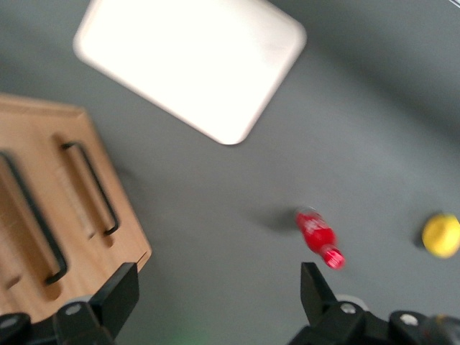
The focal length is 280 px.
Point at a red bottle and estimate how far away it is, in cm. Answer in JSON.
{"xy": [320, 237], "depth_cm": 45.9}
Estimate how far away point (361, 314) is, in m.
0.092
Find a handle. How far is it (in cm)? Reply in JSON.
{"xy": [77, 144], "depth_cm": 50.7}
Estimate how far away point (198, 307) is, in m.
0.639
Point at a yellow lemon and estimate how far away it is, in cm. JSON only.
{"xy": [441, 230], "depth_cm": 54.5}
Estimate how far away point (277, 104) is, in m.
0.557
